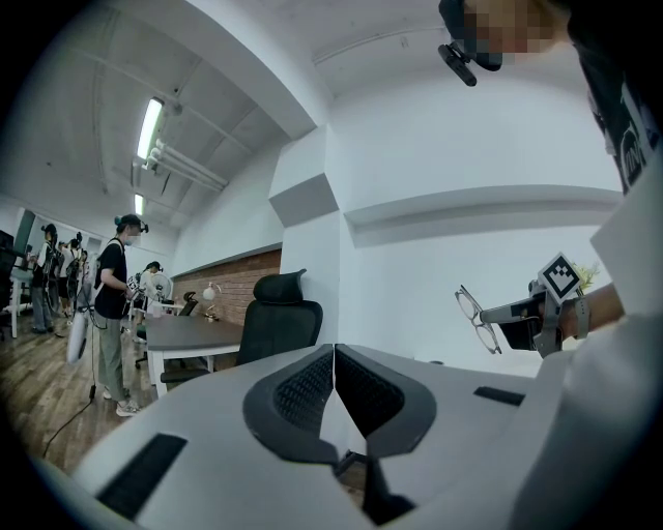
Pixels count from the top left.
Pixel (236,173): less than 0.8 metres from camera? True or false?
false
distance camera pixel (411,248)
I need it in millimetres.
Around 740 millimetres.
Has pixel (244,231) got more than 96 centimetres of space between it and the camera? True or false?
true
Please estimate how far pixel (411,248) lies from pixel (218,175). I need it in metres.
Around 2.993 metres, point to point.
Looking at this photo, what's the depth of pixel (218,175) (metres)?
2.052 metres or so.
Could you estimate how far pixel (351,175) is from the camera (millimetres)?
843 millimetres.
